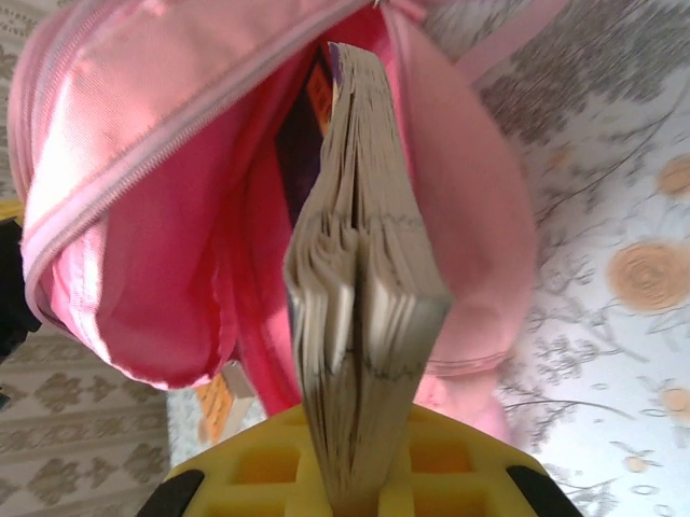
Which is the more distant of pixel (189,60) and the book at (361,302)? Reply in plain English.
Between pixel (189,60) and the book at (361,302), the object deeper in the scene is pixel (189,60).

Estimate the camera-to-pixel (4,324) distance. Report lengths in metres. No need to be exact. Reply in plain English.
The distance from the camera to pixel (4,324) is 0.21 m.

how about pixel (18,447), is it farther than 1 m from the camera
No.

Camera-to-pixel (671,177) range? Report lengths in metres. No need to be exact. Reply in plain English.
The distance between the lens and pixel (671,177) is 0.23 m.

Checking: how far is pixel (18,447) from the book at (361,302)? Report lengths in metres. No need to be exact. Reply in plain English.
The straight-line distance between pixel (18,447) and the book at (361,302) is 0.86 m.

